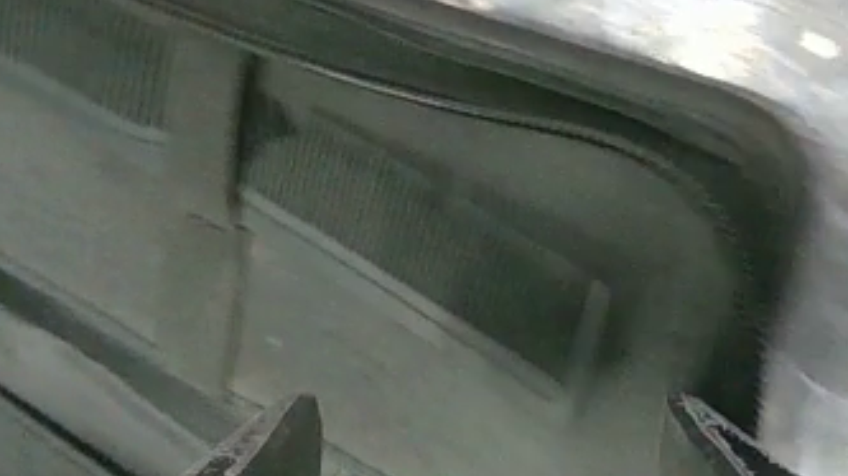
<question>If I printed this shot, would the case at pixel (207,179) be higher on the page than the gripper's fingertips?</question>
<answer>yes</answer>
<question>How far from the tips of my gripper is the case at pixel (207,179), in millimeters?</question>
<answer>about 80 millimeters</answer>
